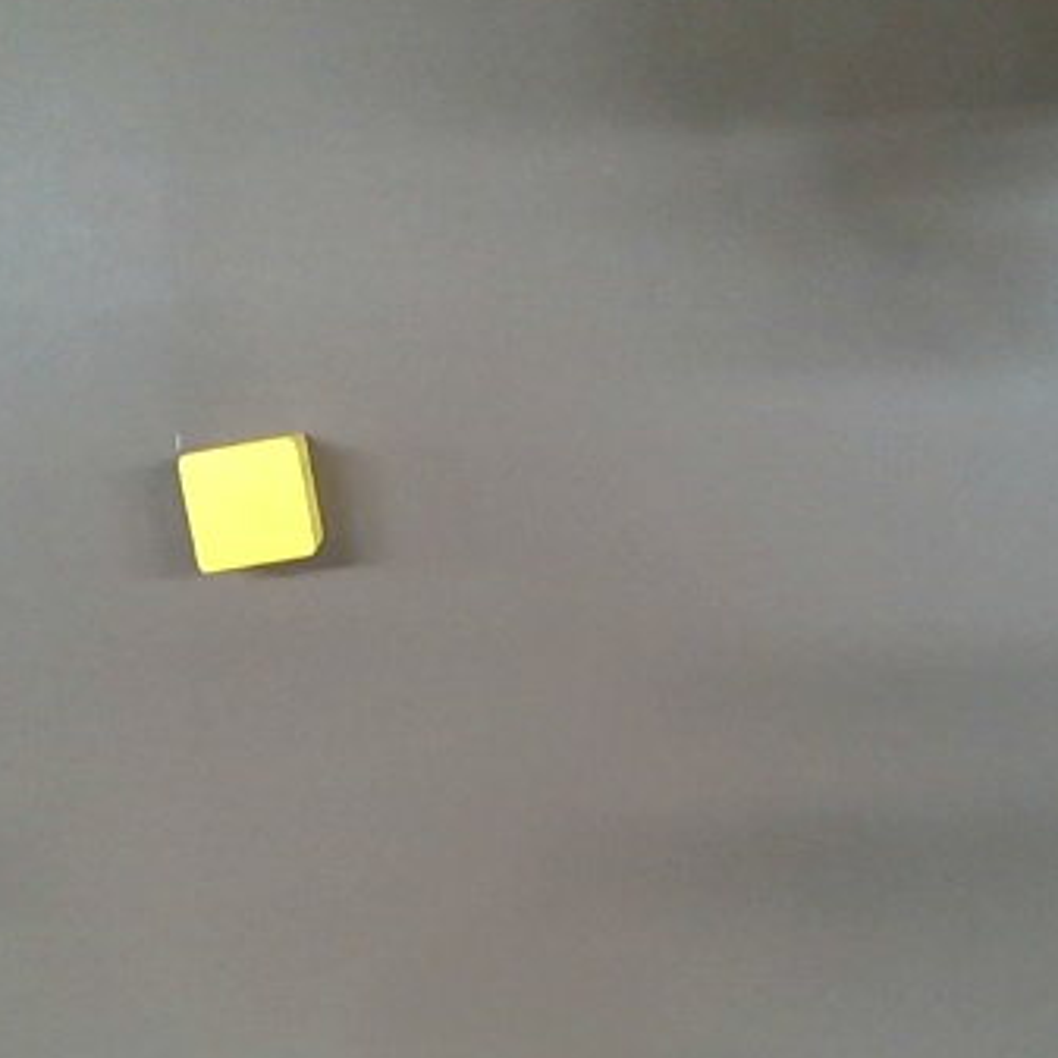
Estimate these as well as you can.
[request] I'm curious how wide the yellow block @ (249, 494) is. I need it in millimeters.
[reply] About 52 millimeters.
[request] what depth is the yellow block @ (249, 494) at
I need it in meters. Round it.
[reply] About 0.49 meters.
